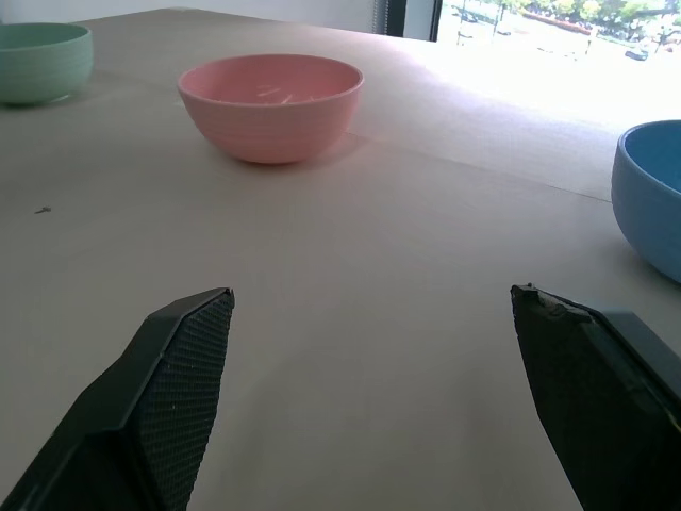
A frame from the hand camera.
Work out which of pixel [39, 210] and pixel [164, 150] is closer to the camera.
pixel [39, 210]
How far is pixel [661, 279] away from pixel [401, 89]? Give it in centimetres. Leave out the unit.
32.1
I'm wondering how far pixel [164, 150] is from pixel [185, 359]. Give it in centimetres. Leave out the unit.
26.6
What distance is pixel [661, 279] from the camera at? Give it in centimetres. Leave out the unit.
20.7
